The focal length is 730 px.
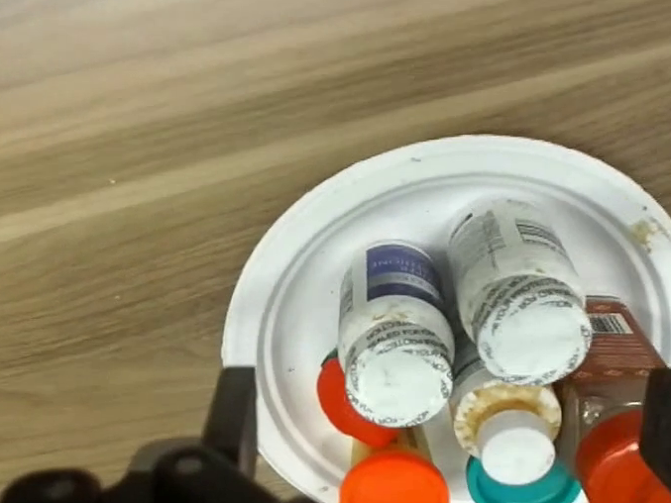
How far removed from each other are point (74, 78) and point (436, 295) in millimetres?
177

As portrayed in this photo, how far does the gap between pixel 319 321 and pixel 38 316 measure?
0.14 metres

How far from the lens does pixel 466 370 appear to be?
28.6 cm

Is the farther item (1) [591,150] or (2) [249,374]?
(1) [591,150]

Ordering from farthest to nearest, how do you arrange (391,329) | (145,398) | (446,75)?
(145,398), (446,75), (391,329)

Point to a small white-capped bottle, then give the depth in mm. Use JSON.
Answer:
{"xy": [515, 446], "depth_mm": 264}

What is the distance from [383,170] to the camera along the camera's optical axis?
29.7 centimetres

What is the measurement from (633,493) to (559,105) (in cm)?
15.5

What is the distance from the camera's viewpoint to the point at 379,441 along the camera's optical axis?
0.33 m

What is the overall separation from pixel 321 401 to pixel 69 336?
133 mm

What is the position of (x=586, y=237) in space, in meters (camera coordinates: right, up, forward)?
(0.110, 0.006, 0.322)

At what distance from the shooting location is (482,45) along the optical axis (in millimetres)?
299

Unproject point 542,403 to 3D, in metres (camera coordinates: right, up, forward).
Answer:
(0.078, -0.058, 0.274)

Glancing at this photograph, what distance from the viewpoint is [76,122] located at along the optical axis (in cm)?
31.8

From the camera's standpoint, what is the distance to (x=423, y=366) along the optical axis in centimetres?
26.2

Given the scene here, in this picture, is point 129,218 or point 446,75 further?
point 129,218

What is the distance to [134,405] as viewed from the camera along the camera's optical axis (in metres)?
0.38

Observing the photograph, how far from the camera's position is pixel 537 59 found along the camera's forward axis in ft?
0.99
